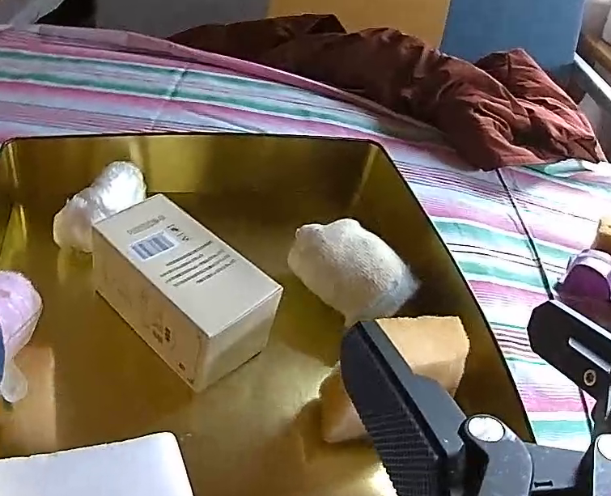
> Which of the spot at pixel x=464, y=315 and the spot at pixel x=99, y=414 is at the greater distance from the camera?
spot at pixel x=464, y=315
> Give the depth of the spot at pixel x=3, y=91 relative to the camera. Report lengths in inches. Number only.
16.0
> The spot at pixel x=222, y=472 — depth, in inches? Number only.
9.0
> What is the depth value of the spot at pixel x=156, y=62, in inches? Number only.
19.7
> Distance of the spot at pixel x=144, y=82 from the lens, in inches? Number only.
18.3
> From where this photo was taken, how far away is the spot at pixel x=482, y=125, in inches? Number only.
18.7
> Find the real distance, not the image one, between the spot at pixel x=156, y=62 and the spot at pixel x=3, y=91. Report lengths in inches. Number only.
6.7
